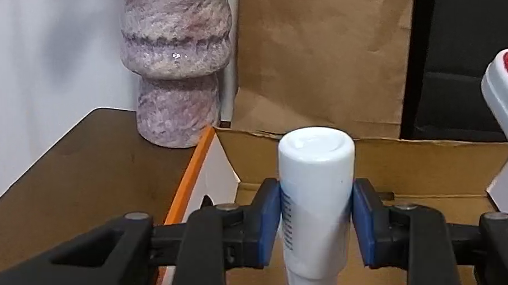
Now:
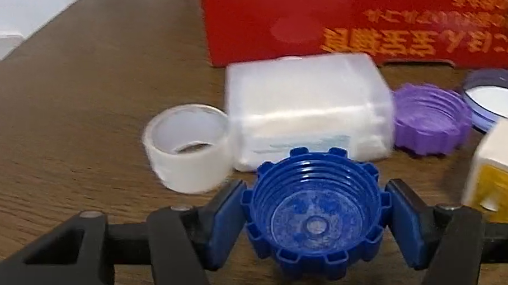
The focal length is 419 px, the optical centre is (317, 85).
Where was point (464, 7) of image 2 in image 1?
out of view
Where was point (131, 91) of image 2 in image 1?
out of view
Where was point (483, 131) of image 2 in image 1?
out of view
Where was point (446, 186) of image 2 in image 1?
out of view
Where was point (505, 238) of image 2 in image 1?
on the gripper
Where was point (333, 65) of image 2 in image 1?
out of view
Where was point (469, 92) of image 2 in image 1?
out of view
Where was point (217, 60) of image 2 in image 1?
out of view
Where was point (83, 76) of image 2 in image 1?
out of view
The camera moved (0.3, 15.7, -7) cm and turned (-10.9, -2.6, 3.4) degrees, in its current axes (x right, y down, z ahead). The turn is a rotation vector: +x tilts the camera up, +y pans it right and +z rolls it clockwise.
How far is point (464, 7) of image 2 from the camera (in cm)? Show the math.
Same point in image 1: out of view, so can't triangulate
Estimated depth ≈ 28.7 cm
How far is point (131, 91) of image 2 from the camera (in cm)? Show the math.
Same point in image 1: out of view, so can't triangulate
Estimated depth ≈ 28.3 cm
